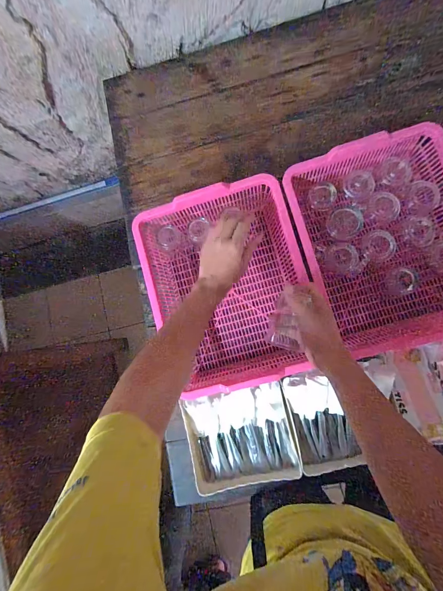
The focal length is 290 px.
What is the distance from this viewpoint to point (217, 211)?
59.7 centimetres

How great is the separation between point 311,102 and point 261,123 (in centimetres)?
12.8

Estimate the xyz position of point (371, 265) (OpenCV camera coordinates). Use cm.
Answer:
(29.2, -5.9, 55.6)

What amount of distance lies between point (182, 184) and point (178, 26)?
417 millimetres

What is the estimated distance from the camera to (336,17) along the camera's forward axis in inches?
27.35

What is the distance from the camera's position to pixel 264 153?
71.0cm

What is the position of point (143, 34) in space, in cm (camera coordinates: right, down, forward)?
(-20.0, -67.2, 73.6)

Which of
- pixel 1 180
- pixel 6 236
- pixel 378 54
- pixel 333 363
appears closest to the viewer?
pixel 333 363

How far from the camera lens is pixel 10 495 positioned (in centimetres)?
66.2

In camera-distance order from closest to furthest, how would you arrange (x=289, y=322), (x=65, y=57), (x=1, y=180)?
1. (x=289, y=322)
2. (x=65, y=57)
3. (x=1, y=180)

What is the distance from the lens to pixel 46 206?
135.2 centimetres

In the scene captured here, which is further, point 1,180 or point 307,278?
point 1,180

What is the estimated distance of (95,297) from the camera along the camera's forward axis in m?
1.314

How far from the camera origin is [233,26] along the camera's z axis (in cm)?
76.4

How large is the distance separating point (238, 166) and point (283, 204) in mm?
221

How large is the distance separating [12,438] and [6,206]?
106.6 cm

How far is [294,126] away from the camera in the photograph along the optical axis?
0.706 metres

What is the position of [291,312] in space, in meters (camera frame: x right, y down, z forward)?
(0.118, 0.029, 0.479)

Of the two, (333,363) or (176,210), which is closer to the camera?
(333,363)

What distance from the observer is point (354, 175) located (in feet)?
1.832

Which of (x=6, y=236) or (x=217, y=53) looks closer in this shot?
(x=217, y=53)

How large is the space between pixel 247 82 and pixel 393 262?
0.572 meters

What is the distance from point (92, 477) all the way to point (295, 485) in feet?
1.482
